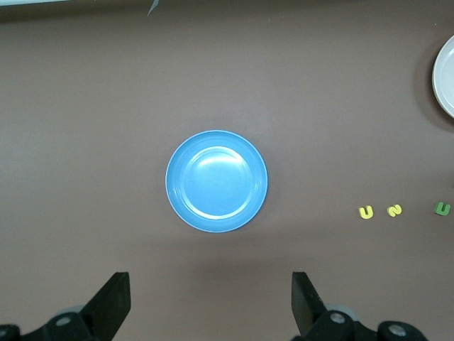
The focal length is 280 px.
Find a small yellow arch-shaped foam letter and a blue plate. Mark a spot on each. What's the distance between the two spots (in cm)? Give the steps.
Small yellow arch-shaped foam letter: at (366, 213), depth ≈ 54.3 cm
Blue plate: at (216, 177), depth ≈ 54.8 cm
Offset across the image ≈ 30.6 cm
Depth offset = 54.8 - 54.3 = 0.5 cm
Distance = sqrt(offset across the image^2 + depth offset^2) = sqrt(30.6^2 + 0.5^2) = 30.6 cm
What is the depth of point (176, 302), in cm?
55.8
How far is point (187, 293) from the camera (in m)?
0.557
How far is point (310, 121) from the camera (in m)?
0.549
